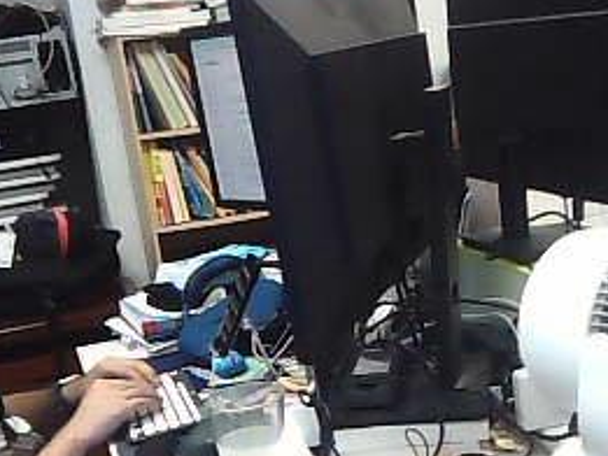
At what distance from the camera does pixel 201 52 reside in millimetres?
1959

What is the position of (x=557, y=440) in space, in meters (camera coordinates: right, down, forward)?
(0.303, 0.253, 1.236)

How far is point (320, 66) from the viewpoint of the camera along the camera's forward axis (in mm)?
1070

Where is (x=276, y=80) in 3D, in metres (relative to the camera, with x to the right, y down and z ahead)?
(-0.026, -0.138, 1.022)

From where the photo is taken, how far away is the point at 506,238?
5.678ft

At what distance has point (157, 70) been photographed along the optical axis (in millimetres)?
2986

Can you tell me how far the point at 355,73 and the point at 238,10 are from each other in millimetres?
194

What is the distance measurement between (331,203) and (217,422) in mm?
297

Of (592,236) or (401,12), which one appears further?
(401,12)

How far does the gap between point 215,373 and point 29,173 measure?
1696mm

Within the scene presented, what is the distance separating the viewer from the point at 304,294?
3.420 feet

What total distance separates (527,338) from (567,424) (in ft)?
0.82

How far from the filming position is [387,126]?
1266 mm

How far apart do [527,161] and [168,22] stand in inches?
61.06

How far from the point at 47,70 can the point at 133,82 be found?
1.249ft

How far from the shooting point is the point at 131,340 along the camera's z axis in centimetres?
194.9

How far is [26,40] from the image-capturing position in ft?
10.54

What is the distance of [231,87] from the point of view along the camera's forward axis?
194.2cm

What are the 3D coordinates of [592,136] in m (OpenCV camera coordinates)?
(0.408, -0.129, 1.516)
